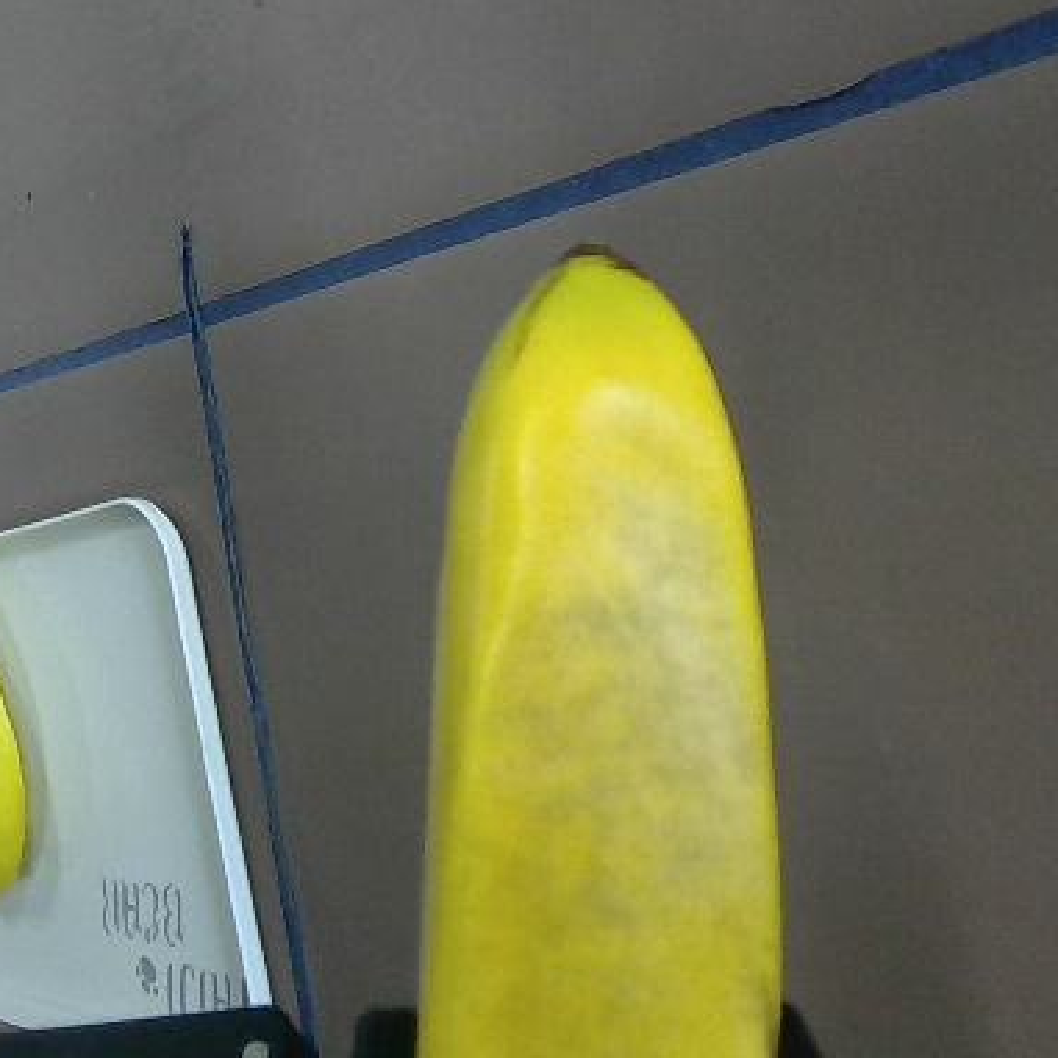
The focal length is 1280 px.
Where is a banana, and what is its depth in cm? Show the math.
Pixel: (603, 828)
Edge pixels: (437, 653), (762, 653)
Span in the image = 762 - 437 = 325 px
Real span ≈ 3.6 cm
Distance = focal length · real span / span in the image = 1280 · 3.6 / 325 = 14.2 cm
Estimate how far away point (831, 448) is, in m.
0.348
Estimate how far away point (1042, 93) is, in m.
0.302
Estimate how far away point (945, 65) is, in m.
0.317
